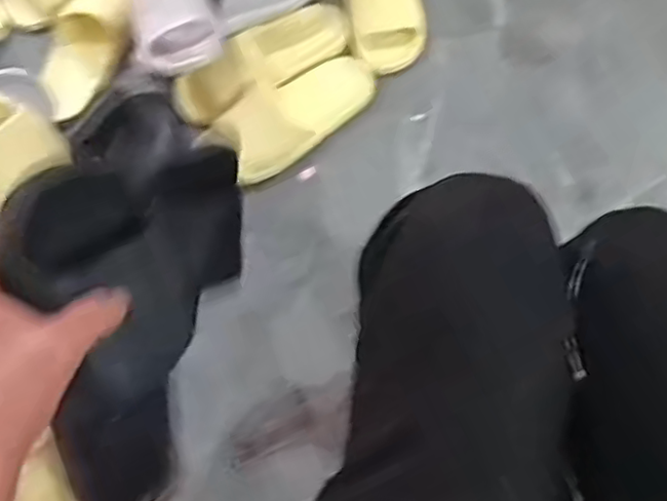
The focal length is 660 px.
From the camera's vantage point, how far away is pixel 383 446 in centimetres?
44.0

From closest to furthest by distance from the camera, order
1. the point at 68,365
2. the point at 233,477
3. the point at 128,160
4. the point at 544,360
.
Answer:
the point at 68,365
the point at 544,360
the point at 233,477
the point at 128,160

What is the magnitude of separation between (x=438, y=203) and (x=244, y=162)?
45.5 cm

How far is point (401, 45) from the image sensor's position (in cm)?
96.3

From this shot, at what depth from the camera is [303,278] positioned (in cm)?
89.6

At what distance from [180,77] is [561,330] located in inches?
26.04

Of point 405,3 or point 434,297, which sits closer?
point 434,297

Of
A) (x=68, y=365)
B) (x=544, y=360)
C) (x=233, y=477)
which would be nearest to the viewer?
(x=68, y=365)

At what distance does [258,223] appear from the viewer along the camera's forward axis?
2.906ft

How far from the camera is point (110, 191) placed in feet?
1.304

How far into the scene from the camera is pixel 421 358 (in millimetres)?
450

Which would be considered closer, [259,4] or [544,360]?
[544,360]

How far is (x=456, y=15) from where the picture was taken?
1002 mm

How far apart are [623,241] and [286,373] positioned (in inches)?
20.45

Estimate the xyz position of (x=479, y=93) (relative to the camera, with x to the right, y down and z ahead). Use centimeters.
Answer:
(21.4, -22.9, 96.9)

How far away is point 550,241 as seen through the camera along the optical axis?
1.533 ft

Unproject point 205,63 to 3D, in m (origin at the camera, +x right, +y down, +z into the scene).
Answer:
(-0.172, -0.253, 0.893)

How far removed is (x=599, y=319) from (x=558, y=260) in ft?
0.159

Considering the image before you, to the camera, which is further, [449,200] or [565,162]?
[565,162]

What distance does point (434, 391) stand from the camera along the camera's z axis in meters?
0.445

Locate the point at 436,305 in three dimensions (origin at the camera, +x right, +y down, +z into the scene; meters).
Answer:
(0.071, 0.038, 0.458)

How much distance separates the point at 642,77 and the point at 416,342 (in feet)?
2.296

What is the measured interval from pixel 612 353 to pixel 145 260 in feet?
1.034
